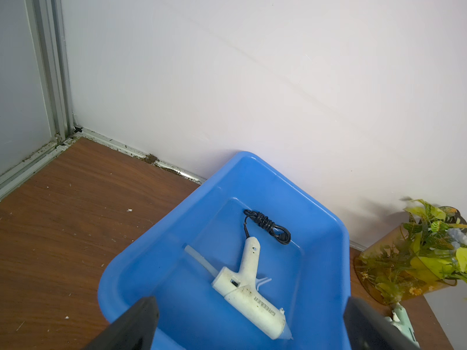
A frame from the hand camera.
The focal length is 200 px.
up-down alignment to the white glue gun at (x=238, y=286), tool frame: Down: 0.202 metres.
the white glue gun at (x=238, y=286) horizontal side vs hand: Left.
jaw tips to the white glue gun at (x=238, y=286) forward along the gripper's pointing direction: 0.168 metres.
